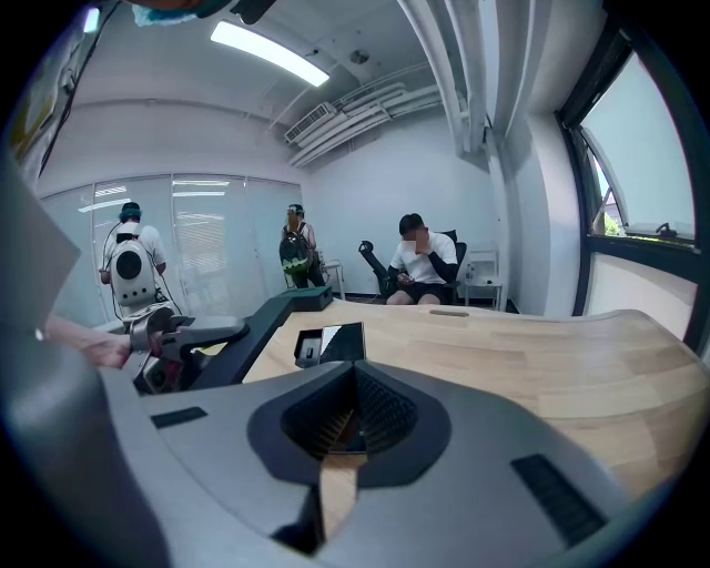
### For this image, determine the depth of the handset at (343,343).
(A) 0.15 m
(B) 0.39 m
(C) 0.10 m
(D) 0.24 m
(D)

### Is the spot at (311,219) less than 2.4 m out from the lens?
(A) No
(B) Yes
(A)

### Which is the more distant of the spot at (377,220) and the spot at (445,178)?
(A) the spot at (445,178)
(B) the spot at (377,220)
(B)

### Tell me the distance from the viewpoint to the spot at (348,132).
(A) 4.26 m
(B) 2.01 m
(B)

